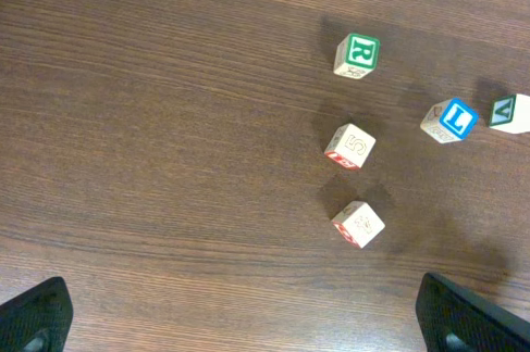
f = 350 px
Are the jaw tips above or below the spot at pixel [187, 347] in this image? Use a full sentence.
In the image, the jaw tips are above the spot at pixel [187, 347].
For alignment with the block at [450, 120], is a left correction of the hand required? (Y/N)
N
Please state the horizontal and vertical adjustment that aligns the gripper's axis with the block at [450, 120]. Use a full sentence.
Aligning the claw with the block at [450, 120] in gripper coordinates takes 193 millimeters right and 32 millimeters down.
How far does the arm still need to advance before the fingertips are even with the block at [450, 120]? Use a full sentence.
In the pointing direction, the distance still to close between the jaws and the block at [450, 120] is 250 millimeters.
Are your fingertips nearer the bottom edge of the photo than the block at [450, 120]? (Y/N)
Y.
